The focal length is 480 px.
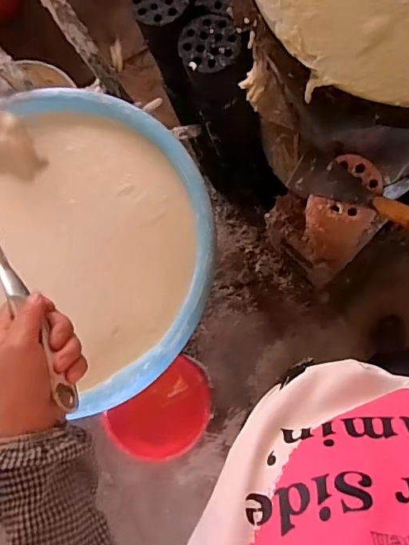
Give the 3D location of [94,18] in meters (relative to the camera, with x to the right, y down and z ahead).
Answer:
(-0.369, -0.886, 1.767)

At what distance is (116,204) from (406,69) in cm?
49.0

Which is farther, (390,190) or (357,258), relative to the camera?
(357,258)

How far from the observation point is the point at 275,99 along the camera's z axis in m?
0.666

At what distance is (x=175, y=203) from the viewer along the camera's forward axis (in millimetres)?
804

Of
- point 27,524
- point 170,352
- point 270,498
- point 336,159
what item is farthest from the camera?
point 170,352

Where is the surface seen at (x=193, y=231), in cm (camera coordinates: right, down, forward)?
(-1.3, -6.6, 79.6)

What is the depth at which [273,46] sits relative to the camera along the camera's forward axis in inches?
21.43

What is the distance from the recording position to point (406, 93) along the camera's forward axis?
495mm

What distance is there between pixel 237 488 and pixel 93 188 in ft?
2.029

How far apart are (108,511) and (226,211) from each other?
35.80 inches

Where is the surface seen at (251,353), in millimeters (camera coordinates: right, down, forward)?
(146, 242, 1419)

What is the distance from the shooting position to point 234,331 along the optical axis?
140.9 cm

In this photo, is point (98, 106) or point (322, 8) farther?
point (98, 106)

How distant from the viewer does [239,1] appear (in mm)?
569

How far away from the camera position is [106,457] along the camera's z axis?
1388 millimetres

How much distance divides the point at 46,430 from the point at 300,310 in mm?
1058

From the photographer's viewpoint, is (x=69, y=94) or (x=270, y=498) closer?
(x=270, y=498)

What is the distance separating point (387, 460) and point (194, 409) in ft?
3.207

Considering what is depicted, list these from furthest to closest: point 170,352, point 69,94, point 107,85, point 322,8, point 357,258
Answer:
point 357,258 > point 107,85 > point 69,94 > point 170,352 > point 322,8

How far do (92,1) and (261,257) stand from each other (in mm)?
1100

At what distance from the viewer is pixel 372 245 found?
4.476ft

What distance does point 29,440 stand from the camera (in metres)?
0.388
